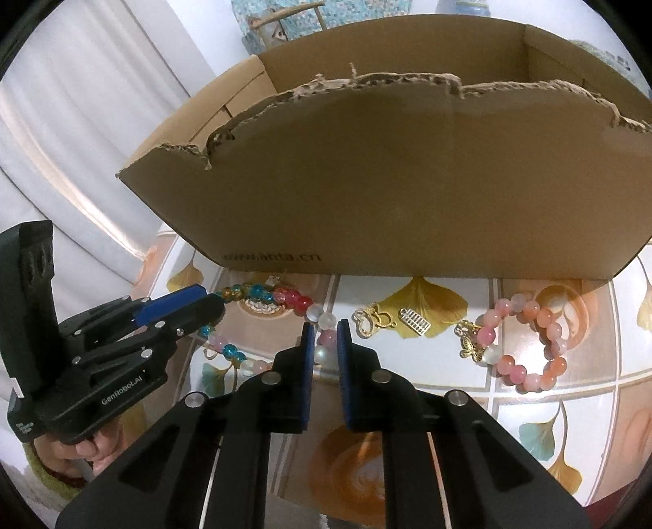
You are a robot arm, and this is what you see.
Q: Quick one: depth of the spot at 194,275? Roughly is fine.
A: Its depth is about 20 centimetres.
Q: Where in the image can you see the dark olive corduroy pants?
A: The camera can't see the dark olive corduroy pants from here.
